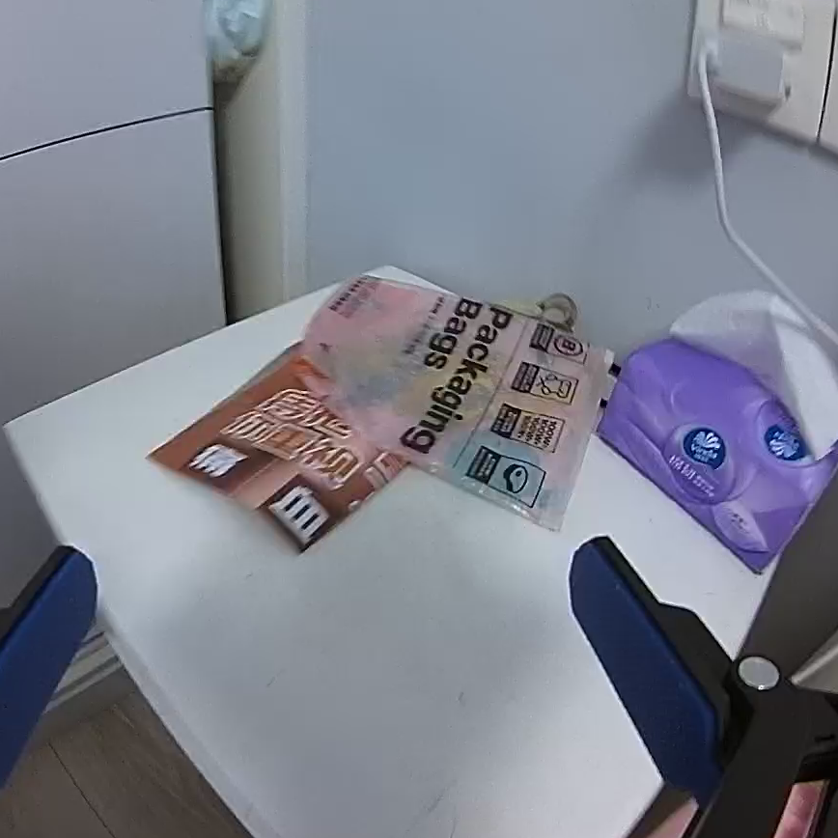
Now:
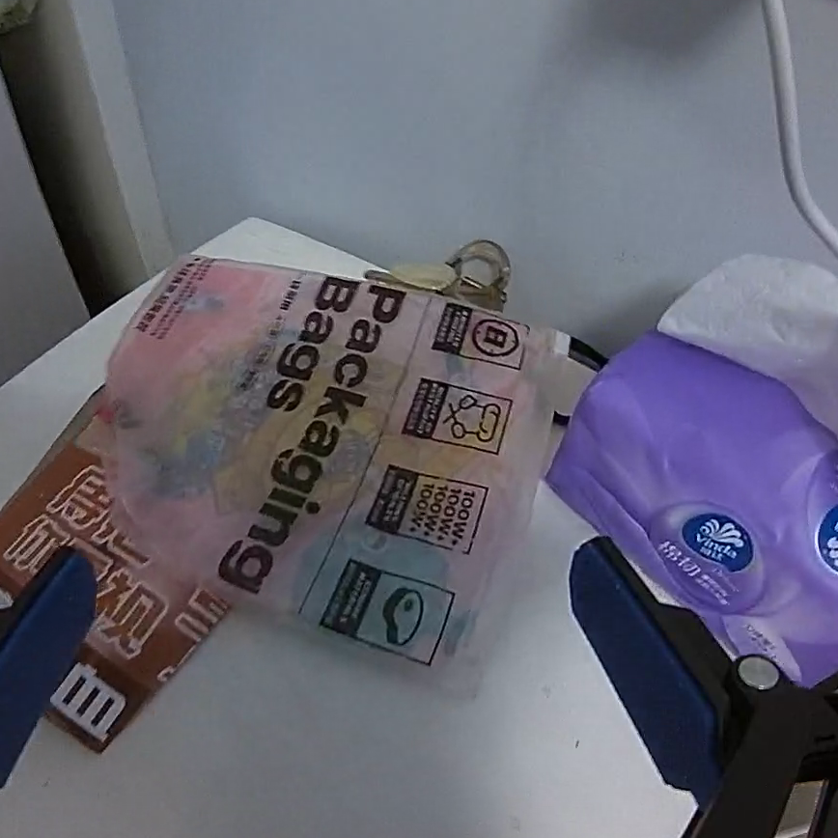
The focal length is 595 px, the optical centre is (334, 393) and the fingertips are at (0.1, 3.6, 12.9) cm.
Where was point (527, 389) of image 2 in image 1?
[587, 377]
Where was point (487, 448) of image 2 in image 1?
[563, 401]
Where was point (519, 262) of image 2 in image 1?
[583, 309]
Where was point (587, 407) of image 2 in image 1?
[626, 372]
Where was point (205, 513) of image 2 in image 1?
[386, 413]
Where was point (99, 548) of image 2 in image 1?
[308, 428]
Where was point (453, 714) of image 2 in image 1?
[547, 537]
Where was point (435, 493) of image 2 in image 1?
[532, 420]
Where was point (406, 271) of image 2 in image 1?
[510, 303]
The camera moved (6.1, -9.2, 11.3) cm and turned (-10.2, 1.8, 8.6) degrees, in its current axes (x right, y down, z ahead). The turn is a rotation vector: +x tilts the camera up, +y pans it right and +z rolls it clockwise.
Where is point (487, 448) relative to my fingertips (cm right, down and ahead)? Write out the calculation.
In image 1: (563, 401)
Lens distortion: small
Without the rotation = (563, 401) rotated by (10.2, -1.8, -8.6) degrees = (536, 262)
Shift in y = 262 - 448 = -186 px
Pixels from centre = 262 - 393 = -131 px
Depth = (focal length * move down - pixels from centre * move ahead) / shift = (595 * (-9.2) - (-131) * 11.3) / (-186) = (-5474 - (-1480.3)) / (-186) = -3993.7 / (-186) = 21.5 cm
Right of the camera: about 5.7 cm
Down from the camera: about 2.0 cm
Offset = (right, down, depth) - fingertips = (5.7, 2.0, 21.5) - (0.1, 3.6, 12.9) = (5.6, -1.6, 8.6) cm
Is that point where the fingertips would close? no
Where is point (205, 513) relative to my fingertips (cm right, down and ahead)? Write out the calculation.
In image 1: (386, 413)
Lens distortion: small
Without the rotation = (386, 413) rotated by (10.2, -1.8, -8.6) degrees = (362, 300)
Shift in y = 300 - 513 = -213 px
Pixels from centre = 300 - 393 = -93 px
Depth = (focal length * move down - pixels from centre * move ahead) / shift = (595 * (-9.2) - (-93) * 11.3) / (-213) = (-5474 - (-1050.9)) / (-213) = -4423.1 / (-213) = 20.8 cm
Right of the camera: about -4.7 cm
Down from the camera: about 4.3 cm
Offset = (right, down, depth) - fingertips = (-4.7, 4.3, 20.8) - (0.1, 3.6, 12.9) = (-4.8, 0.7, 7.9) cm
Is that point where the fingertips would close? no
